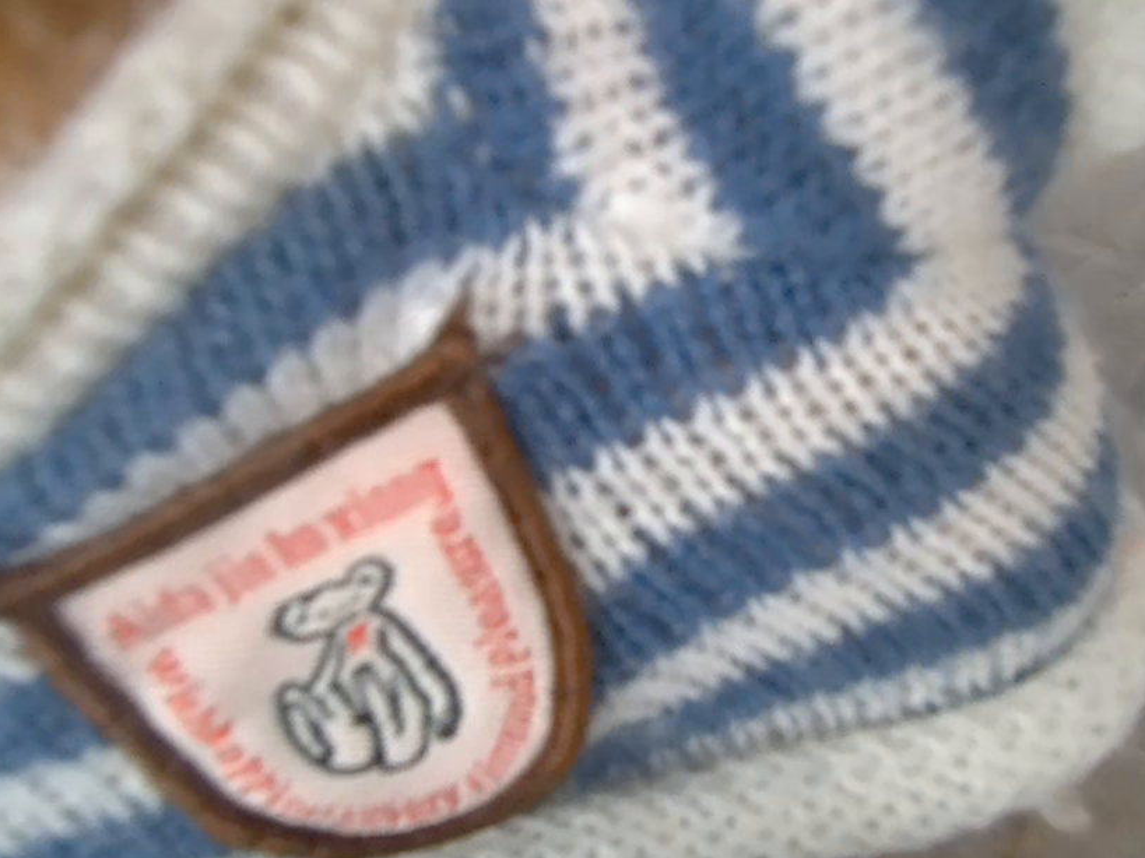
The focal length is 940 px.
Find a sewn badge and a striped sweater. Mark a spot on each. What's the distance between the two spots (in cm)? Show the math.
Sewn badge: at (326, 642), depth: about 5.9 cm
Striped sweater: at (681, 99), depth: about 5.4 cm
Gap in the image plane: about 3.7 cm
Depth gap = 5.9 - 5.4 = 0.5 cm
Distance = sqrt(gap in the image plane^2 + depth gap^2) = sqrt(3.7^2 + 0.5^2) = 3.7 cm
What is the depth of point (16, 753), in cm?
6.0
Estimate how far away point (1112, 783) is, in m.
0.124
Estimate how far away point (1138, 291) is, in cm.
13.8
